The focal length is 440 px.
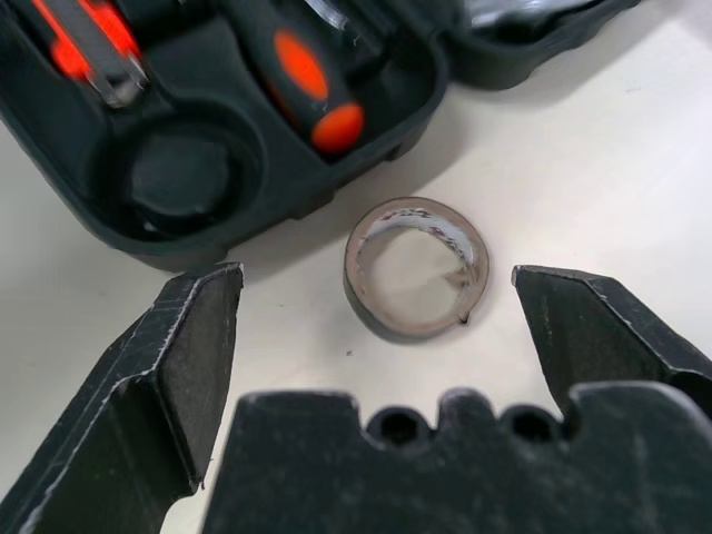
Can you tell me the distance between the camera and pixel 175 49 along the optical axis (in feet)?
0.530

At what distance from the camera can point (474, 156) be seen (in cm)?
17.0

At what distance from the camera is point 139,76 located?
0.527 ft

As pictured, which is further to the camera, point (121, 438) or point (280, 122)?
point (280, 122)

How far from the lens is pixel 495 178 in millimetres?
168

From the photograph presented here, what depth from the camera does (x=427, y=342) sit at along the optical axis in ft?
0.486

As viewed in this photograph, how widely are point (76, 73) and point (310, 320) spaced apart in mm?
123

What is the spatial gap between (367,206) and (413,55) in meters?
0.063

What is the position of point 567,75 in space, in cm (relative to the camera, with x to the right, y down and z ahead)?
(9.0, -7.9, 18.2)

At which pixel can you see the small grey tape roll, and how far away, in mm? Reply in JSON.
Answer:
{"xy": [415, 268], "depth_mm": 153}

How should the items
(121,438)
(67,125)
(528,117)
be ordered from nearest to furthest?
1. (121,438)
2. (67,125)
3. (528,117)

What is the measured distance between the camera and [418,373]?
0.476 ft

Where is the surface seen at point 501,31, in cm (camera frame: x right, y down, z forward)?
(6.1, -9.6, 18.0)

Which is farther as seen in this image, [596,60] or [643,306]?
[596,60]

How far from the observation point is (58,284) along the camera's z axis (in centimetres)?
15.0

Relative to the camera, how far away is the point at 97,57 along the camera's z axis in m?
0.160

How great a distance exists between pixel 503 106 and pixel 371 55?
5.7 cm
